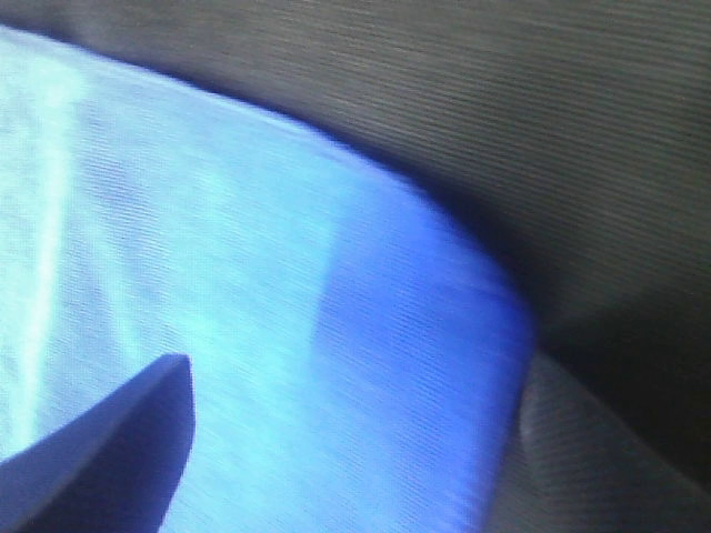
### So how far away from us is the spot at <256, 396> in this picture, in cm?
16.5cm

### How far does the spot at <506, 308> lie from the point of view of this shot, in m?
0.126m

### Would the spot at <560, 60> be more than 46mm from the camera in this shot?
yes

